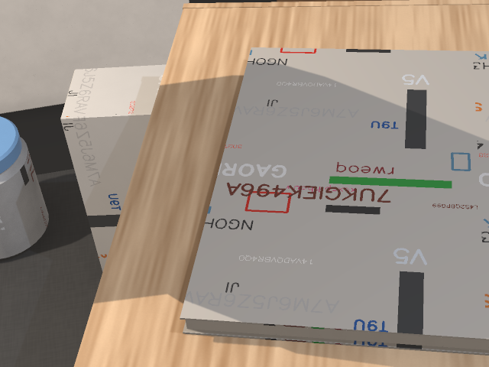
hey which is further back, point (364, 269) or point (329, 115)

Point (329, 115)

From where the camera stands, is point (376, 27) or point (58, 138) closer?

Point (376, 27)

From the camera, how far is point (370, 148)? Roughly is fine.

459 millimetres

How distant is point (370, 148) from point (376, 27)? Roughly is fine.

129 millimetres

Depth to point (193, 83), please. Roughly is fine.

531 millimetres

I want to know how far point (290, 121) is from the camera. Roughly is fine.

480 millimetres

